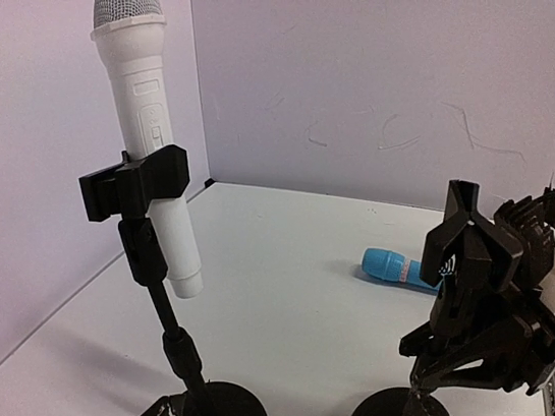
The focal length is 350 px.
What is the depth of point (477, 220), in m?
0.164
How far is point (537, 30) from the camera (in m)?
0.480
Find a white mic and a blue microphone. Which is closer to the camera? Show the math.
White mic: at (130, 25), depth ~ 15.8 cm
Blue microphone: at (383, 264), depth ~ 49.4 cm
Depths: 15.8 < 49.4
Closer: white mic
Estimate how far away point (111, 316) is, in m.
0.465
